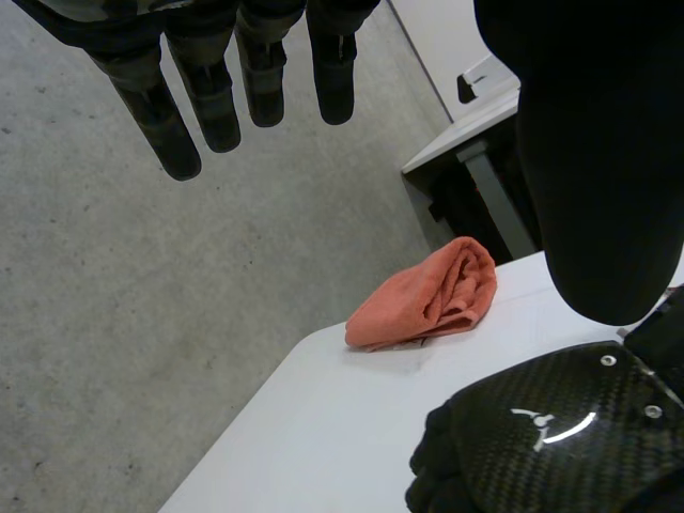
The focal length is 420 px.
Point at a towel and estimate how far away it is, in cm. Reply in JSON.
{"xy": [440, 296], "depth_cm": 59.9}
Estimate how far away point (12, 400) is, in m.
0.53
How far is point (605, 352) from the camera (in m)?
0.20
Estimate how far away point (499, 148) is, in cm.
167.7
